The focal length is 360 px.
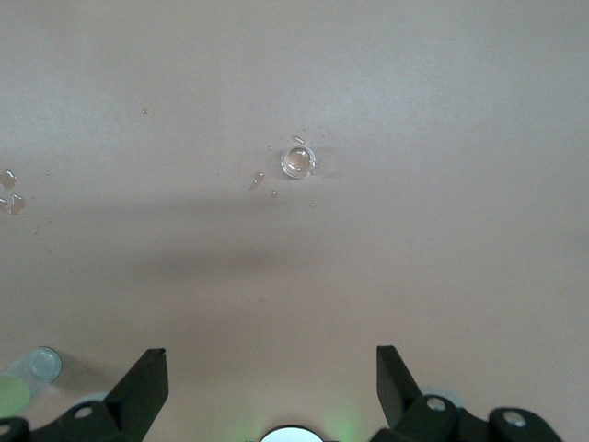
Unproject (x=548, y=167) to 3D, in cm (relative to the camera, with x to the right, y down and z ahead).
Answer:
(41.8, -9.2, 58.6)

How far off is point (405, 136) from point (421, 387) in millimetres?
473

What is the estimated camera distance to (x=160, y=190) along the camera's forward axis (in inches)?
24.00

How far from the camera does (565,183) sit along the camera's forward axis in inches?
23.28

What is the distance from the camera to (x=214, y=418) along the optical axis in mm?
709

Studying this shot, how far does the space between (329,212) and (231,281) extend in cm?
21.5

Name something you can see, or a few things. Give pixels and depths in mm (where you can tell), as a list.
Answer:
- small clear glass cup (299, 163)
- tall yellow-green bottle (27, 379): 613 mm

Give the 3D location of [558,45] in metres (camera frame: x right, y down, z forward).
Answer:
(0.404, -0.273, 0.546)

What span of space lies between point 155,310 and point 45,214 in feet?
0.843

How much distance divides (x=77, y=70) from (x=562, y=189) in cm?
82.4

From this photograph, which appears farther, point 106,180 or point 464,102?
point 106,180

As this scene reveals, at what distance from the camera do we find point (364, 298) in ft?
2.116

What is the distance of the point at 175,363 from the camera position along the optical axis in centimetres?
68.3

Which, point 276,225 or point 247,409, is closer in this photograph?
point 276,225

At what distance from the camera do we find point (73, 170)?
1.989 ft

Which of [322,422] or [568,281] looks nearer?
[568,281]

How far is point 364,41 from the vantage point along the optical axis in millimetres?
552

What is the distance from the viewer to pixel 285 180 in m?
0.601
